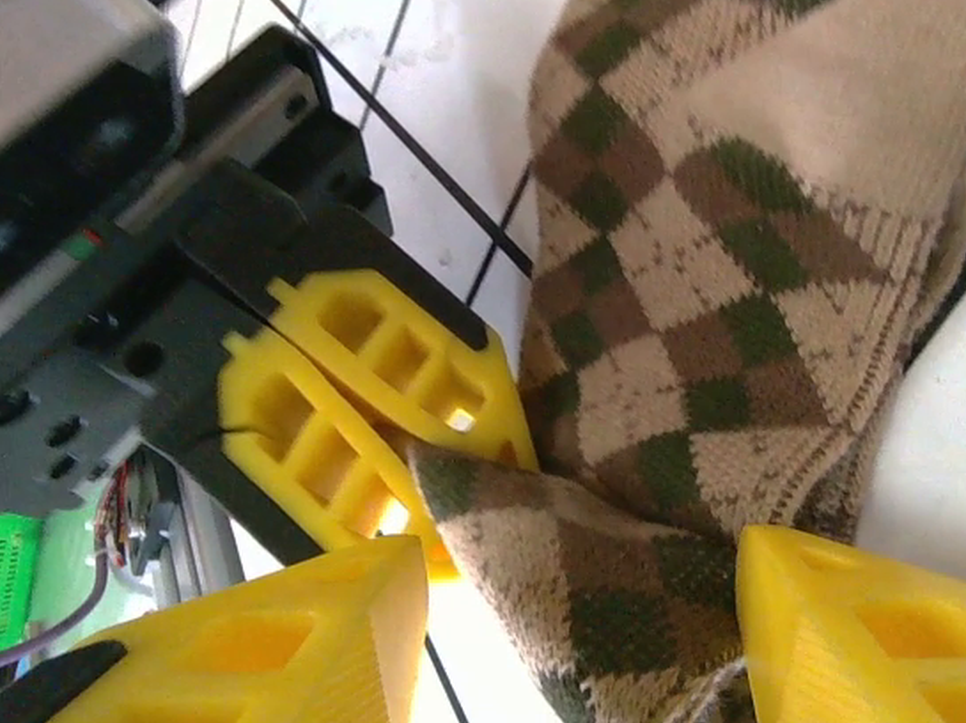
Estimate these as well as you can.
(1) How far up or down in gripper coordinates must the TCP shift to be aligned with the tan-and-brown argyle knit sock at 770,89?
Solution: Up 0.054 m
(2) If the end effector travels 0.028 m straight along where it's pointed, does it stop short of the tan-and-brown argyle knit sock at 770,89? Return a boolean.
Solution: True
